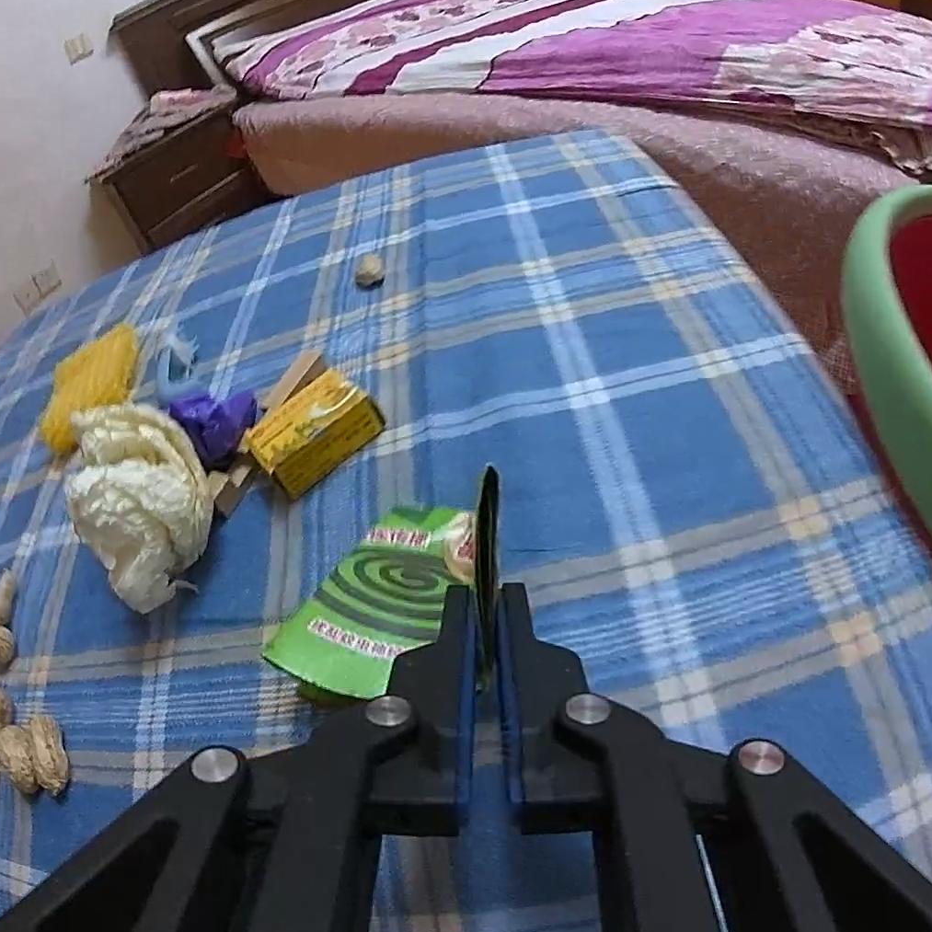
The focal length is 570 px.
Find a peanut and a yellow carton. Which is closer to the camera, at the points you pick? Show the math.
Peanut: at (51, 763), depth ~ 12.4 cm
Yellow carton: at (331, 419), depth ~ 18.1 cm
Depths: 12.4 < 18.1
Closer to the camera: peanut
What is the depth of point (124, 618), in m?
0.17
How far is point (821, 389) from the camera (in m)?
0.17
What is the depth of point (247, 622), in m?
0.16
